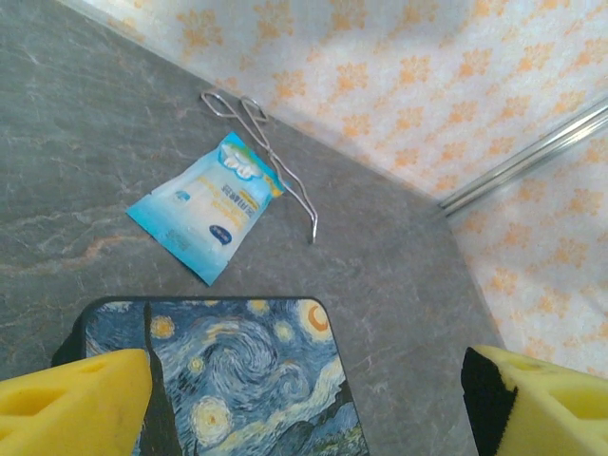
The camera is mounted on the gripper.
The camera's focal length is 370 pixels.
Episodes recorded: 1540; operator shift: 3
So is the spot @ (229, 381) further from the camera than 53 cm, would you say? Answer in JSON. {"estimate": false}
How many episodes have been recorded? 1540 episodes
How much extra depth does the surface at (434, 424) have over the surface at (228, 287) (cm)? Answer in JSON. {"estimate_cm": 8.8}
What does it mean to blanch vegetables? Boil briefly, then chill in ice water
How far apart are the surface at (476, 313) and the spot @ (229, 381) in real space, point to point (cm)? Answer in JSON. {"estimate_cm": 56.7}
the surface at (383, 34) further than 30 cm from cam
Answer in JSON. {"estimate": true}
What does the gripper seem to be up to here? Perhaps reaching for tabletop items
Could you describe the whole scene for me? A dark grey, stone-patterned surface meets a pale covering with orange flowers, and a shiny metal bar runs along the right. A blue and white packet lies beside a thin metal tool with looped handles. Nearer the camera, yellow gripper fingers frame a dark-edged item printed with a swirling starry sky.
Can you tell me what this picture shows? A gripper with yellow fingers is above a dark grey surface holding a blue and white packet, a thin metal tool with looped handles and a flat item with a swirling night-sky painting on it.
